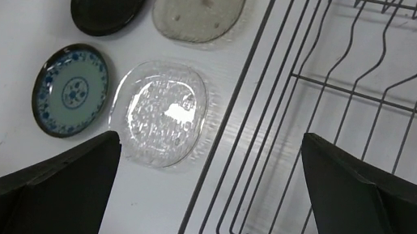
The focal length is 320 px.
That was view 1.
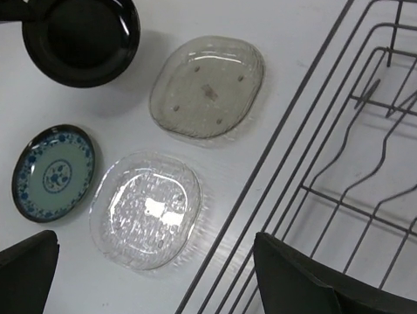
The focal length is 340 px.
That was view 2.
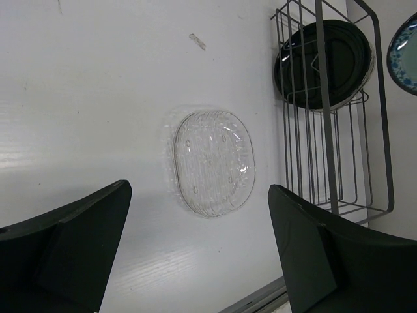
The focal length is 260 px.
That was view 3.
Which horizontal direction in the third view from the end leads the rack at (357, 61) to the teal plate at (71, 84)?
left

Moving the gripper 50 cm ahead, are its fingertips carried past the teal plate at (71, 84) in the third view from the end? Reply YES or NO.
YES

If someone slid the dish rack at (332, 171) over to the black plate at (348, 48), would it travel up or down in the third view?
up

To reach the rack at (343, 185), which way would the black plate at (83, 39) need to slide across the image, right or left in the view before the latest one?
right

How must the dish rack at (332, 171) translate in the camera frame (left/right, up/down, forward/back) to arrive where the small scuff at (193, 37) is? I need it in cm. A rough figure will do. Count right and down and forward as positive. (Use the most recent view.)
(-20, -19, 0)

